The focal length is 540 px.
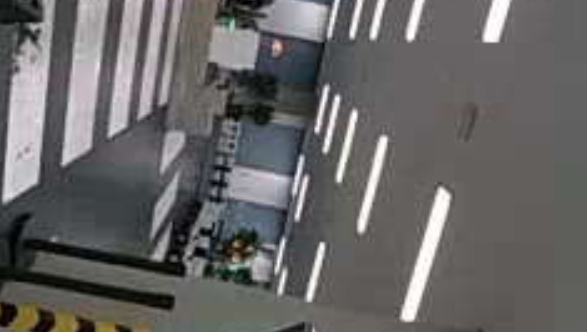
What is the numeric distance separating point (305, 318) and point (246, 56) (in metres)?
6.528

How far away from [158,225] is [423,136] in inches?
155.18

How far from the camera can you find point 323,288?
8254 millimetres

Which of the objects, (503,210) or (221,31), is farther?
(221,31)

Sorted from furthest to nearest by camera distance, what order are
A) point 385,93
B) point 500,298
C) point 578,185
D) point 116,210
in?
1. point 385,93
2. point 116,210
3. point 500,298
4. point 578,185

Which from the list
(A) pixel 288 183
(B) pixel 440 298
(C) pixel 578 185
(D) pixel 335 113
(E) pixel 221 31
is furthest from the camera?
(A) pixel 288 183

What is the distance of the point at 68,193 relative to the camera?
3.391 meters

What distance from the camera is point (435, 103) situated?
5132 mm

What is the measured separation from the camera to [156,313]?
107.90 inches

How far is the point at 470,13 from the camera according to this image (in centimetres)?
471.6

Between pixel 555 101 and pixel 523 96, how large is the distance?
408 millimetres

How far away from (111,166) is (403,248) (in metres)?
2.734

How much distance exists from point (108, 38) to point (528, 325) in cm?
309.8

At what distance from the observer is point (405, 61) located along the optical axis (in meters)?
6.516

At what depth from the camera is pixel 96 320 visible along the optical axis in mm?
2551

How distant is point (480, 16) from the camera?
4.498 m

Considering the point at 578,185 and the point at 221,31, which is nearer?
the point at 578,185

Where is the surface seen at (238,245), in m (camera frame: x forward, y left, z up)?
(11.825, 1.226, -1.762)

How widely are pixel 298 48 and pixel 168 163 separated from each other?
7.884m

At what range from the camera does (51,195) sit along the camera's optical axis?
3090 mm

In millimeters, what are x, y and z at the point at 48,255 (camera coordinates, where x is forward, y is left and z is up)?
(3098, 1461, -538)

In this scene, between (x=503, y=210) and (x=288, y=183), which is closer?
(x=503, y=210)

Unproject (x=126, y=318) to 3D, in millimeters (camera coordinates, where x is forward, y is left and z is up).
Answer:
(2635, 841, -767)
